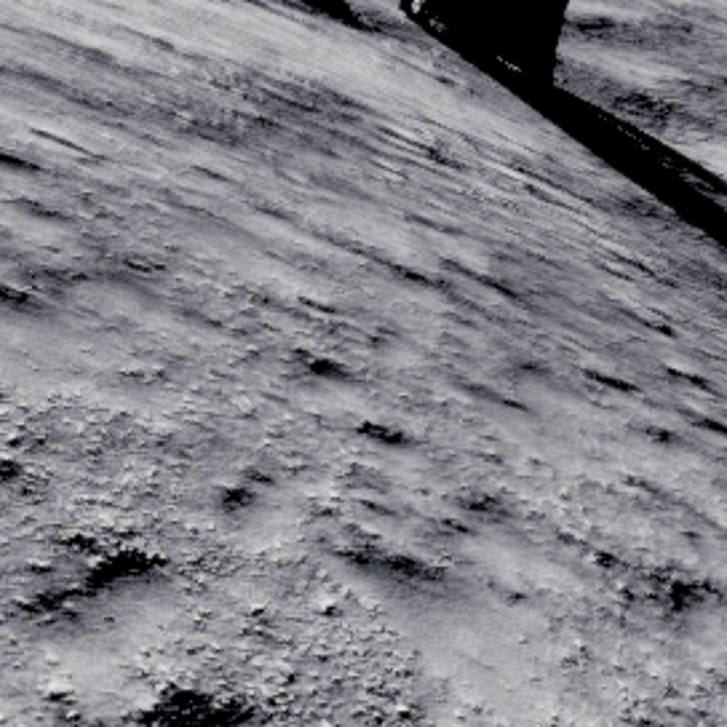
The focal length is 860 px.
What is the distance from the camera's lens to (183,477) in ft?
20.0

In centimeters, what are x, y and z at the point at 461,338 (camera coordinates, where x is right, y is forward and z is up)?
(122, 1148, 30)

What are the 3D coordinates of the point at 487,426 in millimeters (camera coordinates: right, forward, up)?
(1322, 9625, -720)

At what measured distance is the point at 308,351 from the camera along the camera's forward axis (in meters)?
8.92

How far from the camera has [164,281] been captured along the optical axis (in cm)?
856

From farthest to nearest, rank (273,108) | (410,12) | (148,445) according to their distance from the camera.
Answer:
(410,12) > (273,108) > (148,445)

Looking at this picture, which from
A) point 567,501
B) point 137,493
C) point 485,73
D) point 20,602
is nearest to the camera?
point 20,602

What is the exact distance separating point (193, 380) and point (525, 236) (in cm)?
1209

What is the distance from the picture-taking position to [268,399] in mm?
7717

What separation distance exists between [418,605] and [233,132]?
421 inches

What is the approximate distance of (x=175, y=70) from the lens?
16.9m

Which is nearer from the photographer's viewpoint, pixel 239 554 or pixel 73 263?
pixel 239 554

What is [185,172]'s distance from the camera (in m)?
11.8

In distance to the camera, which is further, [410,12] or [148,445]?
[410,12]

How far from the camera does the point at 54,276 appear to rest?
24.8 ft

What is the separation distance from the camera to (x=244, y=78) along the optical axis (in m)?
19.0

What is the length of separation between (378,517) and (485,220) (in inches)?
456

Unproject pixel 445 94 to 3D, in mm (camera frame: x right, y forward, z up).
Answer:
(2657, 31130, 9317)

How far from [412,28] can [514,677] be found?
133ft

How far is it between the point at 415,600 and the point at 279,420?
2.06 metres

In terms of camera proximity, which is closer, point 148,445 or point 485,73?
point 148,445

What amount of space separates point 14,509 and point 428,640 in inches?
118

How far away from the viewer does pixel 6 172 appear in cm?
878
